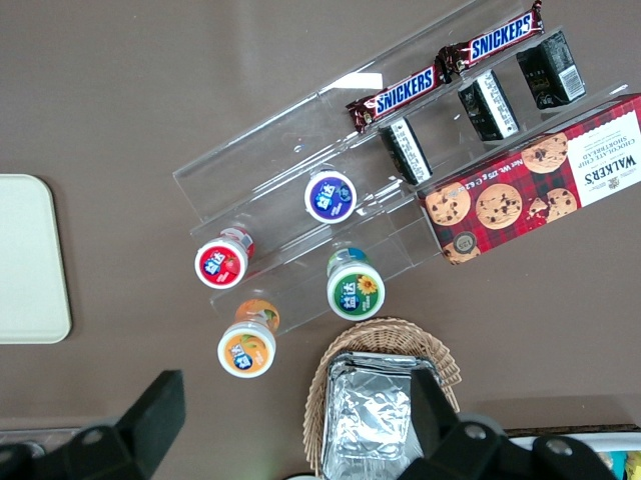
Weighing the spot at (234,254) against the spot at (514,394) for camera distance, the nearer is the spot at (234,254).
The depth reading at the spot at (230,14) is 21.0 in.
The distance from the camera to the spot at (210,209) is 22.7 in.
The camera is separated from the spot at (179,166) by 22.4 in.
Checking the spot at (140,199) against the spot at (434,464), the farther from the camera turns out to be the spot at (140,199).
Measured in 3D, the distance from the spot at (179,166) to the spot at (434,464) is 21.8 in.
